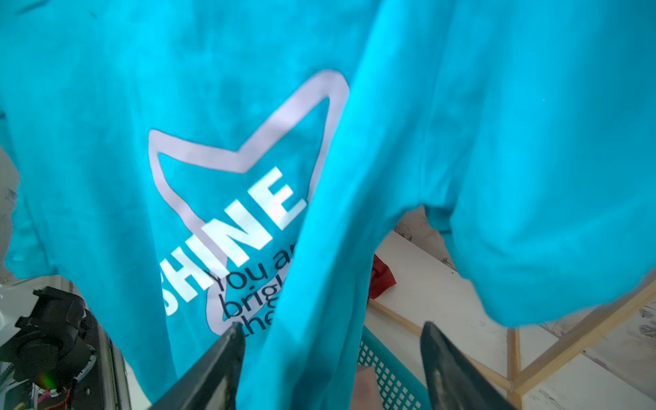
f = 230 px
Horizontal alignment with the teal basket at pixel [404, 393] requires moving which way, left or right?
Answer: right
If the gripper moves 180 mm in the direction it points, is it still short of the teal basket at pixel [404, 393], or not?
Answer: No.
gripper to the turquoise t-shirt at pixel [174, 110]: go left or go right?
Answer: left
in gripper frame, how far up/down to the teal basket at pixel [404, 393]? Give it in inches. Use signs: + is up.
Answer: -11.5
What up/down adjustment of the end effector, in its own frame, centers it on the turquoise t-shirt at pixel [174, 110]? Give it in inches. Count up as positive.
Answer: 2.9
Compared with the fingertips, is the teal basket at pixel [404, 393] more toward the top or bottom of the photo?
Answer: Bottom.
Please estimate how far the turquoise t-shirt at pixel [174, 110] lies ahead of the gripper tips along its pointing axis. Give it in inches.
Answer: 2.9
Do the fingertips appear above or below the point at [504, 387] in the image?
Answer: Above.
